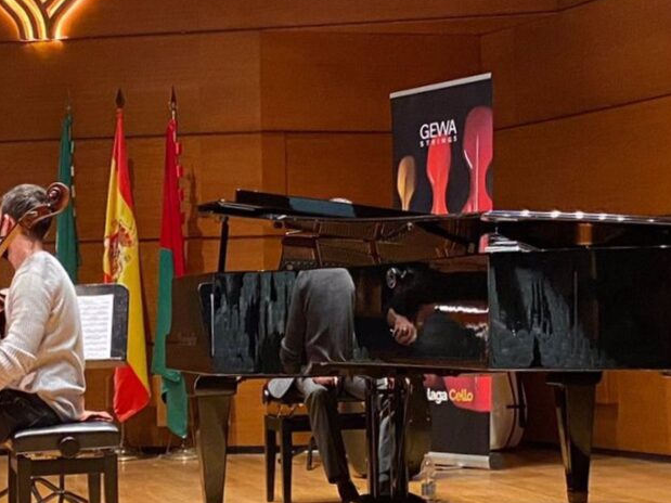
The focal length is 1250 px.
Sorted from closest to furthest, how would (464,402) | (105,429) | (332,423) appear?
(105,429) → (332,423) → (464,402)

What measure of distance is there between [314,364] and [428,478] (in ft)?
5.42

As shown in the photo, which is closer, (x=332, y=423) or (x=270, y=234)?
(x=332, y=423)

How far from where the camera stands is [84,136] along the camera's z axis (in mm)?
7531

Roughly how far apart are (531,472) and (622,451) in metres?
0.85

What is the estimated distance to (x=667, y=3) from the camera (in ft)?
21.8

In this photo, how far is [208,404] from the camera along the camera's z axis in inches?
165

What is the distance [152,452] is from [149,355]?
59cm

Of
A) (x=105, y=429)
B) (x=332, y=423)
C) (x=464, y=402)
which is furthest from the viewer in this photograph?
(x=464, y=402)

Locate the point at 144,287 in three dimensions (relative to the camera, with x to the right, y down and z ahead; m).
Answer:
(-1.14, 0.22, 7.44)

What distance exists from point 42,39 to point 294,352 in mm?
4328

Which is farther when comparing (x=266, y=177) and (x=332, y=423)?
(x=266, y=177)

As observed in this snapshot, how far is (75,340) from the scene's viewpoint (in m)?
3.77

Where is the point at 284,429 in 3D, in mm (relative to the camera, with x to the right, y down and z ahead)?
(-199, 696, 4861)

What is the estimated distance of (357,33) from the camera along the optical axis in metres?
7.55

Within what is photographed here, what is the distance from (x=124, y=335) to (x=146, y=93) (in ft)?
10.7

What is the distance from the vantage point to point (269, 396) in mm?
5093

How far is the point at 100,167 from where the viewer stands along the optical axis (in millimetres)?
7530

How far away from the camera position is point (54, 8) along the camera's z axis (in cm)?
757

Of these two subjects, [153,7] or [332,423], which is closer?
[332,423]

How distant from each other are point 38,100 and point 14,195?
3.94 m

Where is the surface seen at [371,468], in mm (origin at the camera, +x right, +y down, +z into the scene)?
(133, 804, 4611)

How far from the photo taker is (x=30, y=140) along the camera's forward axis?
753 centimetres
